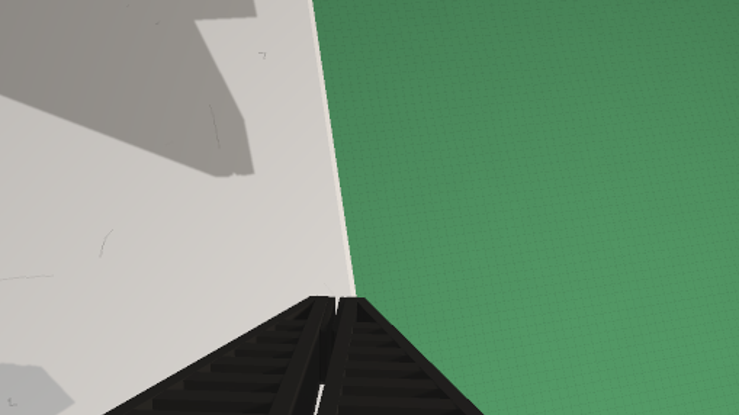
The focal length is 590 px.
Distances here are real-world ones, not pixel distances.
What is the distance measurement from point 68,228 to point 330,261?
88 mm

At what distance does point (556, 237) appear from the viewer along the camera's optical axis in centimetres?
102.8

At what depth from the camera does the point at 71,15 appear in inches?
8.73

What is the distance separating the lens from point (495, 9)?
1131 millimetres

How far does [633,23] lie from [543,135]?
1.055 ft

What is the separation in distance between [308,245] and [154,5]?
4.29 inches

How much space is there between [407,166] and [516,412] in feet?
1.471

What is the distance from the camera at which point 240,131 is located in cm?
21.8

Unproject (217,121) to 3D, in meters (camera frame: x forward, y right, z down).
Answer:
(0.218, -0.056, -0.031)

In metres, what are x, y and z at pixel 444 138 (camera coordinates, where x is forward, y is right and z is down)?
(1.051, 0.135, -0.123)

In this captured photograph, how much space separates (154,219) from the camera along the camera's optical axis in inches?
8.13

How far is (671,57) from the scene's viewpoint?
3.776ft

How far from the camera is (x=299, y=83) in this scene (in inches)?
8.88

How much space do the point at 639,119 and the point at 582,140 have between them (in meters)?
0.128

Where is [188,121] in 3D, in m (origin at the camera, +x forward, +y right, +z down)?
(0.217, -0.066, -0.031)

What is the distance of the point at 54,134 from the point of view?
8.27 inches

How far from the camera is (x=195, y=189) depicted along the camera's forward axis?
0.211m
